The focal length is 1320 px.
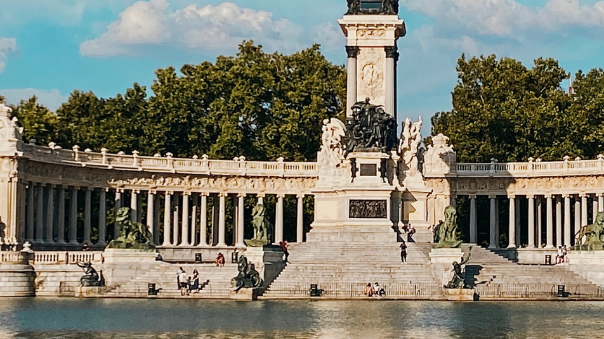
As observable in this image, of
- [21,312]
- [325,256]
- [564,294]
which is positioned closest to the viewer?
[21,312]

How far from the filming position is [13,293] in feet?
207

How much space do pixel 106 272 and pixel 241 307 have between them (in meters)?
14.9

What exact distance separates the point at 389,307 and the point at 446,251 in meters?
13.7

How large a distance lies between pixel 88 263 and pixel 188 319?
71.2 feet

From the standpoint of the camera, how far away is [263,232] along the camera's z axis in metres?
67.6

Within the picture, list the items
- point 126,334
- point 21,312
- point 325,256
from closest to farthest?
point 126,334
point 21,312
point 325,256

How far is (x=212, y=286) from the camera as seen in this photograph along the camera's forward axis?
61.0 metres

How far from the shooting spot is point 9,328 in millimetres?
38386

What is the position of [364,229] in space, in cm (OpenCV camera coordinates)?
(363, 345, 7624)

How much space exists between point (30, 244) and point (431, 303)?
30633 mm

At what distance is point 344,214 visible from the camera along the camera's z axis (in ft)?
261

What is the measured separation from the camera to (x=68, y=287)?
208 feet

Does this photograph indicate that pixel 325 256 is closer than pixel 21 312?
No

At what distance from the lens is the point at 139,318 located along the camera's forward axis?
43273mm

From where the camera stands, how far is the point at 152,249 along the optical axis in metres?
65.7

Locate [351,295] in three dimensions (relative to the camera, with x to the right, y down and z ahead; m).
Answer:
(2.17, 5.56, 58.06)

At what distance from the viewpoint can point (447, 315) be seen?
44502mm

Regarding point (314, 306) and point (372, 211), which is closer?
point (314, 306)

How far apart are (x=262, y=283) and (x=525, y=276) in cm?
1227

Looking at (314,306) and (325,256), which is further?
(325,256)

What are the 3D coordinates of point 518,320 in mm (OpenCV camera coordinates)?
(6887, 4823, 41674)

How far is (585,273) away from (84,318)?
28268 mm
